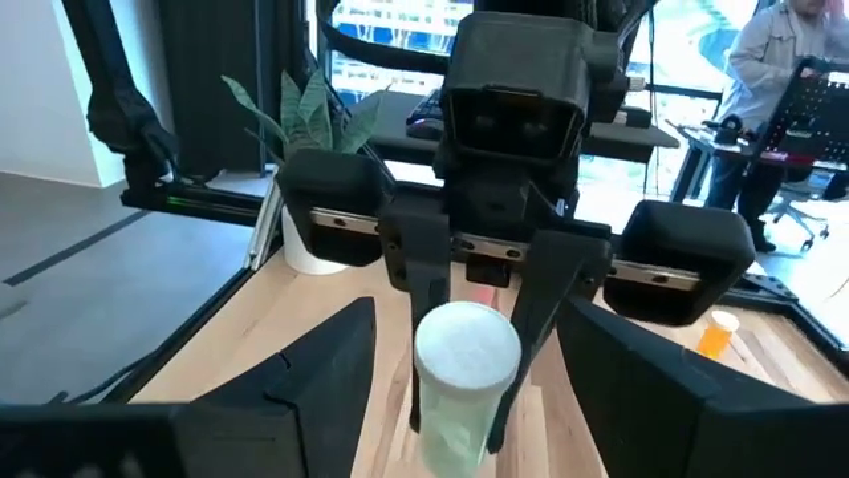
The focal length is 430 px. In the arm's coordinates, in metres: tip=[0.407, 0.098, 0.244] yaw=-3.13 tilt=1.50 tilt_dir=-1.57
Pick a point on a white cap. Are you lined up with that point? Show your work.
White cap: pixel (467, 337)
Spot straight below the gripper: (473, 320)
Offset right in the picture ≈ -0.002 m
Offset up in the picture ≈ -0.005 m
Picture right, in the arm's axes = (cos(yaw), sin(yaw)) = (cos(-3.13), sin(-3.13)) = (-1.000, -0.012)
Picture up, in the arm's axes = (-sin(yaw), cos(yaw)) = (0.012, -1.000)
Move = offset right × picture right + offset up × picture up = -0.002 × (-1.000, -0.012) + (-0.005) × (0.012, -1.000) = (0.002, 0.005) m
New position = tip + move = (0.407, 0.098) + (0.002, 0.005) = (0.409, 0.103) m
Distance to move = √(0.002² + 0.005²) = 0.005 m
Lined up (within 0.02 m)? 0.005 < 0.02, so yes
